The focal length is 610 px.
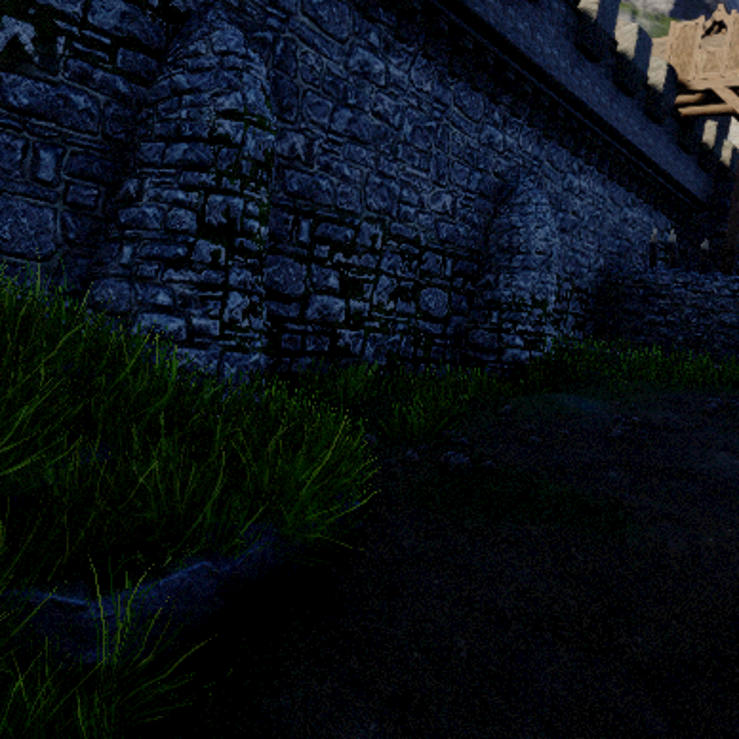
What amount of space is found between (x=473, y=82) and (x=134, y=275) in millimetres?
10190

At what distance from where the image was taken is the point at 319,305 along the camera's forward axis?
1219cm

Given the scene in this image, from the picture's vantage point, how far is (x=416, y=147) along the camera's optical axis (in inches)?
528

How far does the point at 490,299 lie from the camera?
16229 mm

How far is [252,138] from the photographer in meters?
8.50

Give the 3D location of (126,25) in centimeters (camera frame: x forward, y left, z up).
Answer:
(807, 352, 498)

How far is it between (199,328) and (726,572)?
6638 mm

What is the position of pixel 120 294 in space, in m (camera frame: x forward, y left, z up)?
(8.17, 3.48, 1.06)

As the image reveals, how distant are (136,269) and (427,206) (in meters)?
7.93

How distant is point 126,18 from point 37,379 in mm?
7224

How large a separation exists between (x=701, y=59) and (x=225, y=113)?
798 inches

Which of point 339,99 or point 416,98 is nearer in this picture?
point 339,99

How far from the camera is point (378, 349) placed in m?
13.9

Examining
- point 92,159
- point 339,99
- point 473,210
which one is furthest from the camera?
point 473,210

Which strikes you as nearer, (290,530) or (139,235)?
(290,530)

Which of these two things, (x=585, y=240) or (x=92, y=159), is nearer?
(x=92, y=159)

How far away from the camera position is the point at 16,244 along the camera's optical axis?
770cm

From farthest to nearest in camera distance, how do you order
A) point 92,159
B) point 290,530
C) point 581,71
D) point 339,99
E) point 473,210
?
point 581,71 > point 473,210 > point 339,99 > point 92,159 > point 290,530

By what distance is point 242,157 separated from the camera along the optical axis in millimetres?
8445

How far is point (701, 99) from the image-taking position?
2262 cm

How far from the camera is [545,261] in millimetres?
16305

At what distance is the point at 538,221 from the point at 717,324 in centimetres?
820

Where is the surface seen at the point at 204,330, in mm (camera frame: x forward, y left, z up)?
(8373, 2332, 573)
